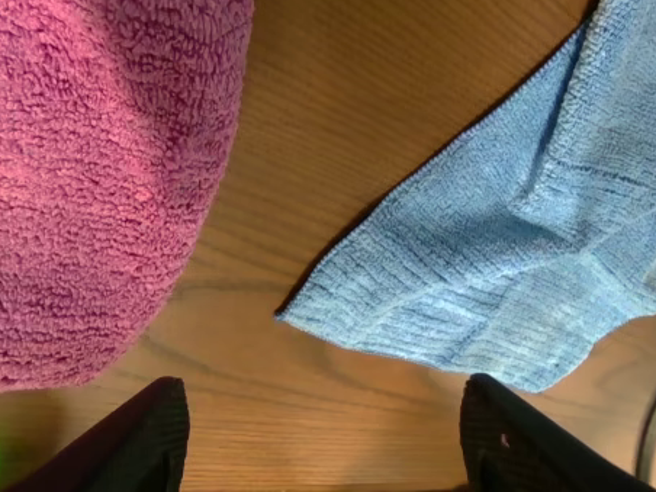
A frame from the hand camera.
how much do we shift the wrist sideways to center the fingers on the blue cloth at (x=517, y=251)
In centimeters, please. Spell it out. Answer: thirteen centimetres right
How far ahead of the fingertips is the blue cloth at (x=517, y=251), measured along the gripper's pointing direction? In centimeters, please. Spell it out. Answer: nineteen centimetres
